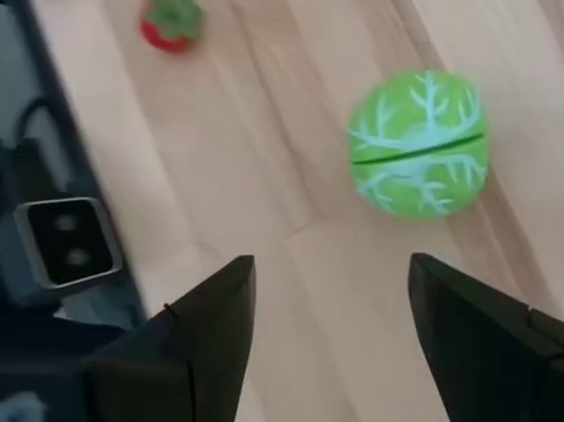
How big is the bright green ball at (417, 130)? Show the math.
Actual span: about 4.8 cm
Edge pixels: (414, 71), (422, 216)
Span in the image = sqrt((422 - 414)^2 + (216 - 71)^2) = 145 px
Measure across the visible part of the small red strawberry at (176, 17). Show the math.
Actual span: about 2.6 cm
Edge pixels: (144, 7), (200, 25)
Span in the image = sqrt((200 - 144)^2 + (25 - 7)^2) = 59 px
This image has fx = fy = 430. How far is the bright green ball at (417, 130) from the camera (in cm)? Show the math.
Distance = focal length * actual span / span in the image = 430 * 4.8 / 145 = 14.2 cm
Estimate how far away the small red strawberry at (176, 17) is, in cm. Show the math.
Distance = focal length * actual span / span in the image = 430 * 2.6 / 59 = 18.9 cm
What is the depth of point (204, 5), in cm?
20.5
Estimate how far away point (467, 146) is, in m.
0.134
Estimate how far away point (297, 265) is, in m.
0.195
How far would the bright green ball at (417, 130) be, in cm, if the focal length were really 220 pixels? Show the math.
Distance = focal length * actual span / span in the image = 220 * 4.8 / 145 = 7.3 cm
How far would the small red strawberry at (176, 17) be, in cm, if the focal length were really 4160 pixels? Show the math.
Distance = focal length * actual span / span in the image = 4160 * 2.6 / 59 = 183.3 cm
